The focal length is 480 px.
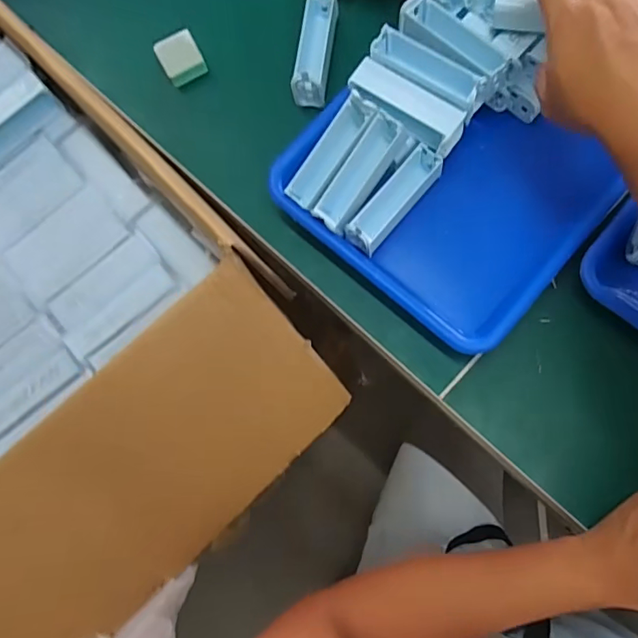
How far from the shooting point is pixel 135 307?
428mm

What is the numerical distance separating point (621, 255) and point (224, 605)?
98.5cm

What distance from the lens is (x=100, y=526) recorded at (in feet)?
1.238

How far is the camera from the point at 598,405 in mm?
372

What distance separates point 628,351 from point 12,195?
0.552 meters

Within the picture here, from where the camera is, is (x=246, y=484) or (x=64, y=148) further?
(x=64, y=148)

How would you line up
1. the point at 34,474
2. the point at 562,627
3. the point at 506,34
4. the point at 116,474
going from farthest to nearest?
the point at 562,627 > the point at 506,34 > the point at 116,474 > the point at 34,474

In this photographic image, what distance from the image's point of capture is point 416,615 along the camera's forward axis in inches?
13.49

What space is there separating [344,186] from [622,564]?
37.2 centimetres

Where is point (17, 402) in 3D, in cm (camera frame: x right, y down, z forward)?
(-24.3, 7.2, 41.9)

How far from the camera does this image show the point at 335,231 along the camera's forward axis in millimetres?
423

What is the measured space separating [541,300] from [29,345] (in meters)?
0.437

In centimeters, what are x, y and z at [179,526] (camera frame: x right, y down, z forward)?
(-11.6, 17.9, 40.5)

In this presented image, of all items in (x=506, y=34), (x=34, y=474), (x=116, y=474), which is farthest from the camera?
(x=506, y=34)

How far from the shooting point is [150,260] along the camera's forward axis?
43.5 centimetres

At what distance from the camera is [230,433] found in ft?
1.340

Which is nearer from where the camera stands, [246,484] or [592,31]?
[592,31]

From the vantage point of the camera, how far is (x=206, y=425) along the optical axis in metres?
0.400

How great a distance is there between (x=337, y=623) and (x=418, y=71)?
453 millimetres

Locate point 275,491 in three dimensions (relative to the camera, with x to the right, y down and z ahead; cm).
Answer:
(-9.1, 38.9, 104.8)

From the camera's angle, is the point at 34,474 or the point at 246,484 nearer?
the point at 34,474

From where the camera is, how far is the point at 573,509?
1.170ft

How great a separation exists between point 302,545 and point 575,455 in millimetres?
811
